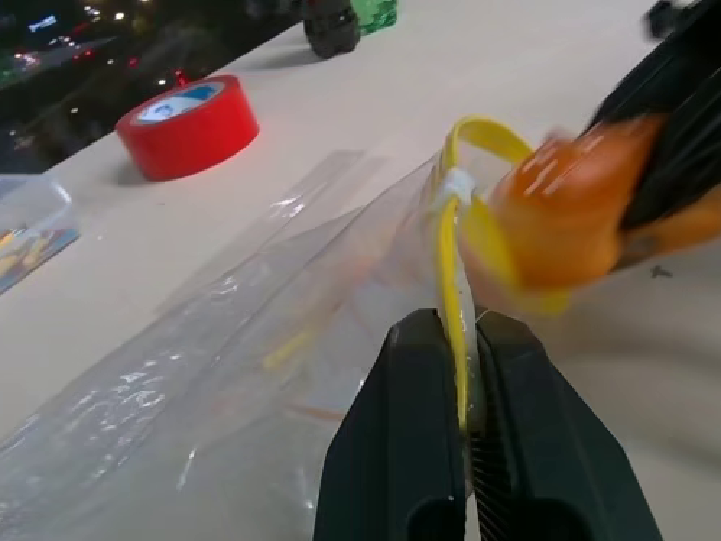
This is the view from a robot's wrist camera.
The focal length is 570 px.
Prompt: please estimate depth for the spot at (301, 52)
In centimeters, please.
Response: 66.1

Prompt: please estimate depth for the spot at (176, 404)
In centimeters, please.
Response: 22.6

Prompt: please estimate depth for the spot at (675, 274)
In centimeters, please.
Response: 19.5

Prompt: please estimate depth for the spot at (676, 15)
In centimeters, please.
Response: 16.5

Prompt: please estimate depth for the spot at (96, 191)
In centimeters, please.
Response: 49.1

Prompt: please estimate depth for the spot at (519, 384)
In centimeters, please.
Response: 6.9

